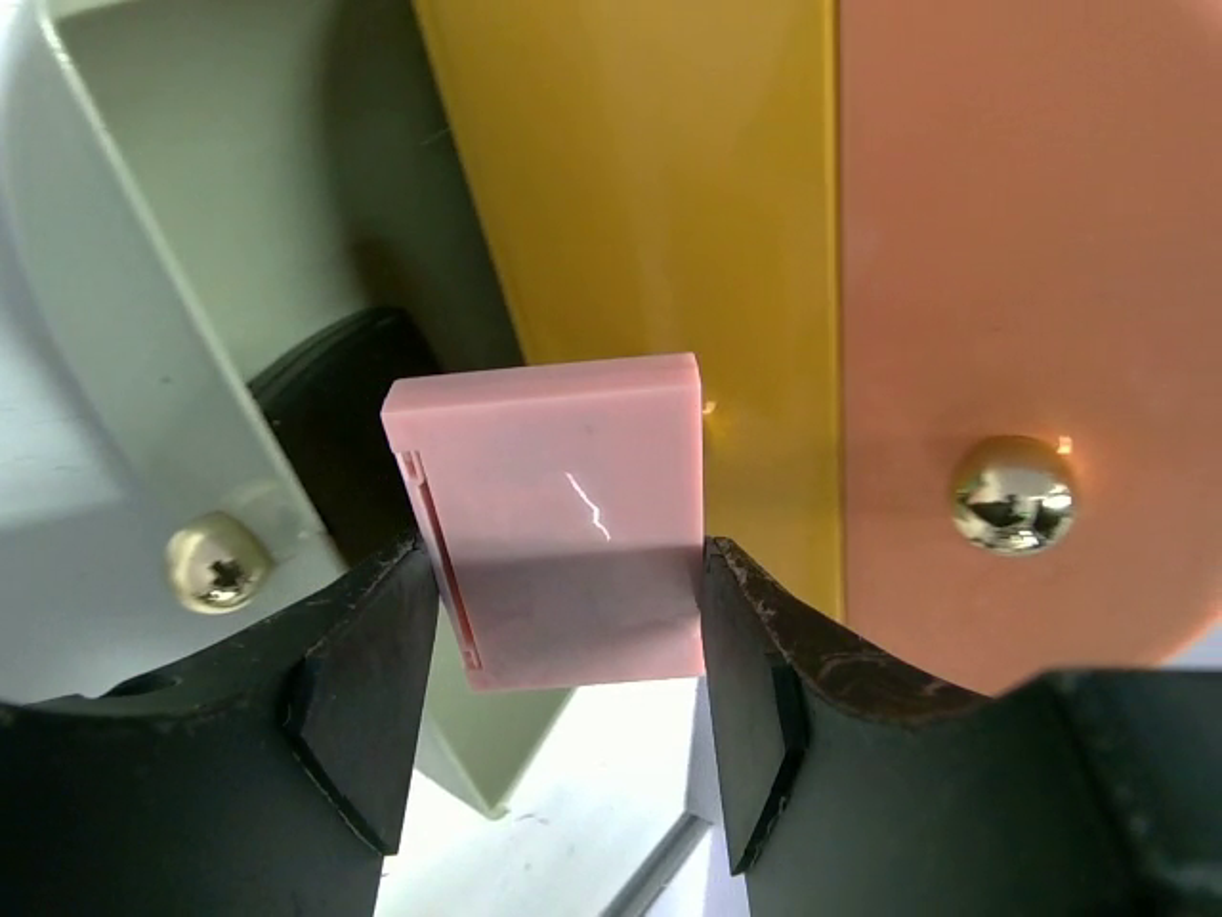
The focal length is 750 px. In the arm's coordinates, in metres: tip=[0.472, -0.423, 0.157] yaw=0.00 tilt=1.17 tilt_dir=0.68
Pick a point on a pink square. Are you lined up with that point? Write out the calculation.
Pink square: pixel (564, 518)
Spot straight below the gripper: (569, 550)
Gap right in the image ~ -0.014 m
Gap up in the image ~ 0.012 m
Image right, in the arm's axes = (cos(yaw), sin(yaw)) = (cos(0.00), sin(0.00)) = (1.000, 0.000)
Image up, in the arm's axes = (-sin(yaw), cos(yaw)) = (0.000, 1.000)
Move = gap right * image right + gap up * image up = -0.014 * (1.000, 0.000) + 0.012 * (0.000, 1.000) = (-0.014, 0.012) m
Goal = tip + move = (0.472, -0.423) + (-0.014, 0.012) = (0.458, -0.411) m
Distance to move = sqrt((-0.014)**2 + 0.012**2) = 0.018 m
Lined up (within 0.02 m)? 0.018 < 0.02, so yes
